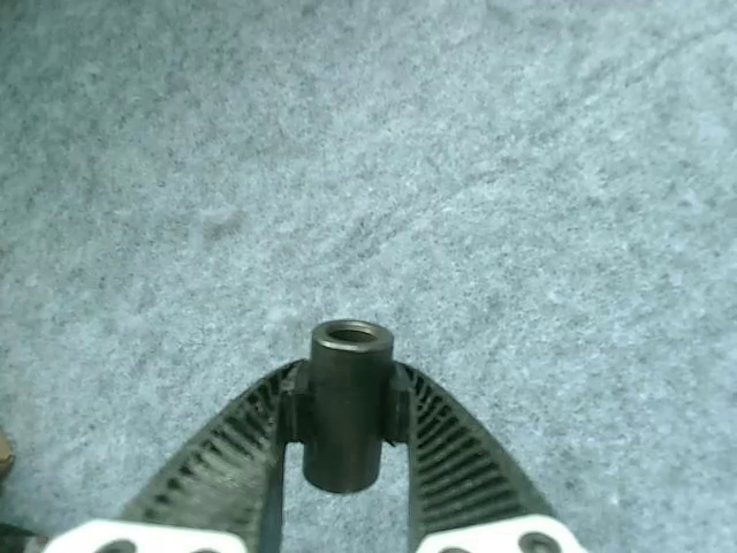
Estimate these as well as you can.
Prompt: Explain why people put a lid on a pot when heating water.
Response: A lid traps heat and steam, so the water boils faster.

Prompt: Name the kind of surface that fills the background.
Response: It is a grey, fuzzy surface that looks like felt or carpet.

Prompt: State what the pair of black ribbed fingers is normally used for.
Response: Gripping and holding objects

Prompt: Need to know the nearer one: point (x=136, y=509) or point (x=258, y=267).
Response: point (x=136, y=509)

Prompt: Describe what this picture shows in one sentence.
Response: A gripper with two black ribbed fingers holds a dark, hollow metal cylinder above a grey, felt-like surface.

Prompt: How far back from the lens is point (x=576, y=88)? Report lengths in cm. Number only.
Response: 17.3

Prompt: Estimate depth: the dark sleeve at (x=347, y=404). Report lengths in cm. Number only.
Response: 11.1

Prompt: From where the camera sits, does point (x=371, y=172) lie nearer than point (x=370, y=447)?
Response: no

